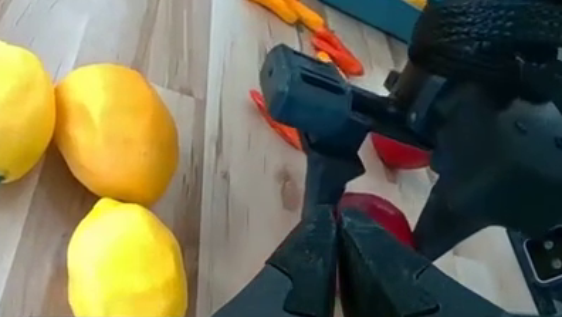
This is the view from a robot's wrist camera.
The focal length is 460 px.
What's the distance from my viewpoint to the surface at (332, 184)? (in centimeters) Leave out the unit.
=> 23
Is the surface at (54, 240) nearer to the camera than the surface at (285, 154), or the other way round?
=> surface at (54, 240)
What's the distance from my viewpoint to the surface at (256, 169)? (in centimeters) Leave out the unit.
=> 32
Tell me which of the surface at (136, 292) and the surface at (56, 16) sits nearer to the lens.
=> surface at (136, 292)
